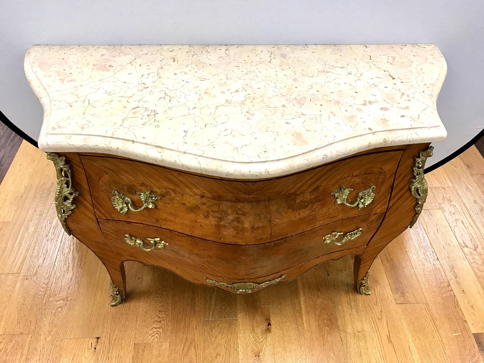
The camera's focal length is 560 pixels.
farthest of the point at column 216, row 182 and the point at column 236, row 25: the point at column 236, row 25
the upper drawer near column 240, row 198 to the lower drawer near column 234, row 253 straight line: 0.22m
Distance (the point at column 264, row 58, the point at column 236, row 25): 0.14m
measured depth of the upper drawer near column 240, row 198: 1.53m
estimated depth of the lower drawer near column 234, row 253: 1.67m
